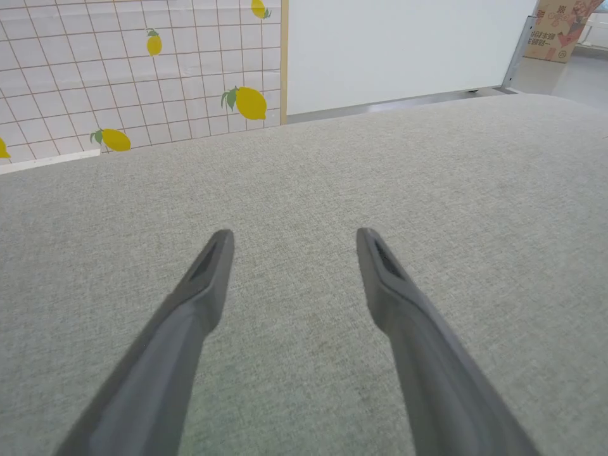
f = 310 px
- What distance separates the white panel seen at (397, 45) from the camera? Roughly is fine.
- around 110 centimetres
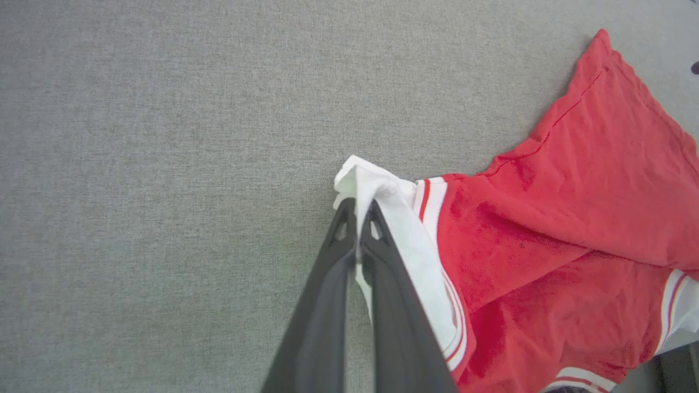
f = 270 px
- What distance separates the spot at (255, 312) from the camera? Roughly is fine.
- around 16 centimetres
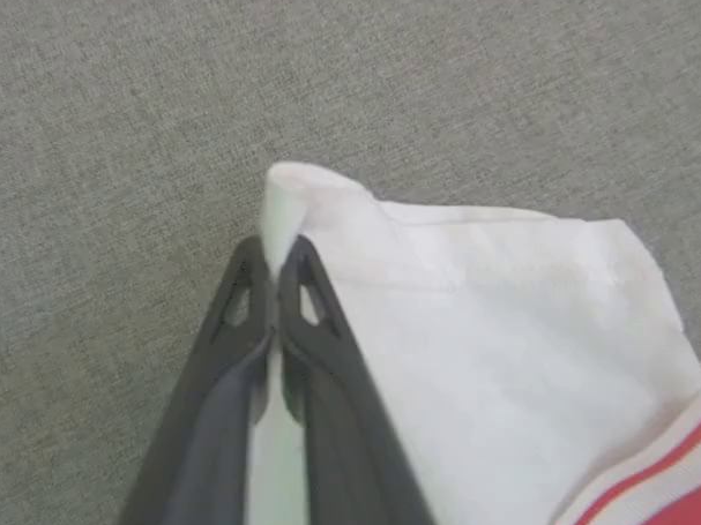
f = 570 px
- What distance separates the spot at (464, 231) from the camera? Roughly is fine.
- around 16 centimetres
